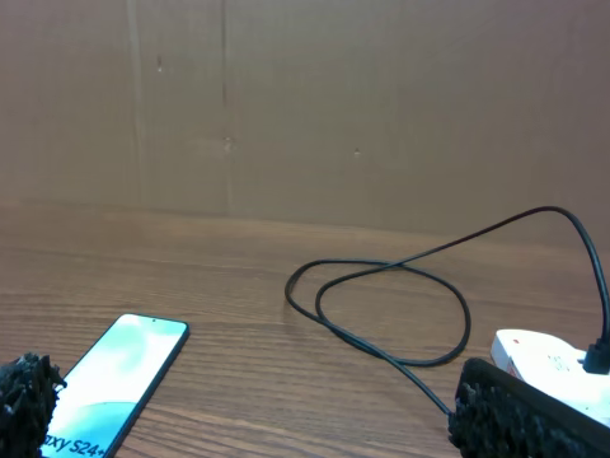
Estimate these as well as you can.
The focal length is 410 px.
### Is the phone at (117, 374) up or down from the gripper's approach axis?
It's down in the gripper's frame.

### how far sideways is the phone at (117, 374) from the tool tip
Just about 12 centimeters left.

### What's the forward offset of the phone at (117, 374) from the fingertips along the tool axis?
19 centimeters forward.

